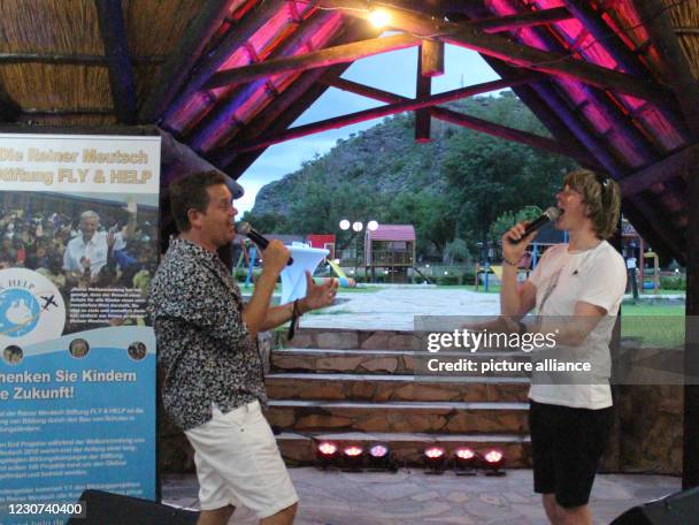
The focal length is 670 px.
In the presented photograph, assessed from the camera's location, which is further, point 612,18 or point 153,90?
point 612,18

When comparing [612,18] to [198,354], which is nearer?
[198,354]

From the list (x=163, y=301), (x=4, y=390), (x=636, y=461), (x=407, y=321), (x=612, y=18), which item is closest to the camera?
(x=163, y=301)

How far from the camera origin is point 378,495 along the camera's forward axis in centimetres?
432

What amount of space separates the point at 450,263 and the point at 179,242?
1364 cm

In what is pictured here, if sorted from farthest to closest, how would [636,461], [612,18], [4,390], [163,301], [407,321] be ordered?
[407,321], [636,461], [612,18], [4,390], [163,301]

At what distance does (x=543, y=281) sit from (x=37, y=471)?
2.53 m

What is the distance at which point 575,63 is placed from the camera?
389 centimetres

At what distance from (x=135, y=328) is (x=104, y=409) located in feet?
1.36

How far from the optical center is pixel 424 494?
4.35 metres

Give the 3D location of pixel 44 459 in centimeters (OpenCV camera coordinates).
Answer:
(-147, 95, 323)

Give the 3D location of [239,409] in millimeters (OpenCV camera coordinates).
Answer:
(-325, 434, 1979)

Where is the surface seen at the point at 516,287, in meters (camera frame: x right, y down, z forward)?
(0.60, 0.09, 2.42)

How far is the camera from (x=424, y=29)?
396 centimetres

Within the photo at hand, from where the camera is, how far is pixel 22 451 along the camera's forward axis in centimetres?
322

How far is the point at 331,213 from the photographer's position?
22.5 m

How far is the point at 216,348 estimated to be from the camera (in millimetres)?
2000

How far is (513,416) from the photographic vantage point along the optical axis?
5197 millimetres

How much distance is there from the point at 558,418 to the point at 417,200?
1794cm

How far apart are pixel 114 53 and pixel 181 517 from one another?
2.29 meters

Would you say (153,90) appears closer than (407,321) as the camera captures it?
Yes

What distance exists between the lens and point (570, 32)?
16.0ft

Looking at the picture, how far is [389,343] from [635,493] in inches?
94.8
